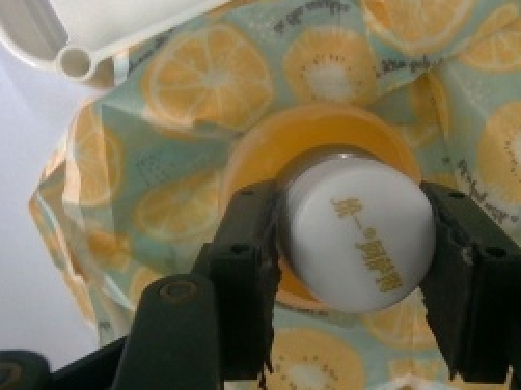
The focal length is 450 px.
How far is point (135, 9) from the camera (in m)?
0.225
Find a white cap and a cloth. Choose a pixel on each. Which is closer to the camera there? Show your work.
White cap: at (355, 223), depth ≈ 8.8 cm
Cloth: at (490, 46), depth ≈ 20.6 cm
Comparison: 8.8 < 20.6
Closer to the camera: white cap
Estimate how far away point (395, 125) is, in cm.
23.7
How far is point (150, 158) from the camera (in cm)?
19.4
